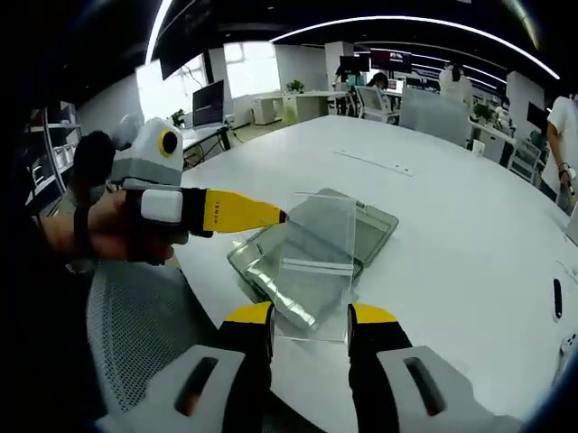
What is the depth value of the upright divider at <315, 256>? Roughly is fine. 13 cm
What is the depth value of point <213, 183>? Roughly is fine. 55 cm
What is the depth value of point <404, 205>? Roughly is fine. 39 cm
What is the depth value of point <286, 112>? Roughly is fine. 369 cm
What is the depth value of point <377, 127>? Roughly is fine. 91 cm
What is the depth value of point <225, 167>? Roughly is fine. 64 cm
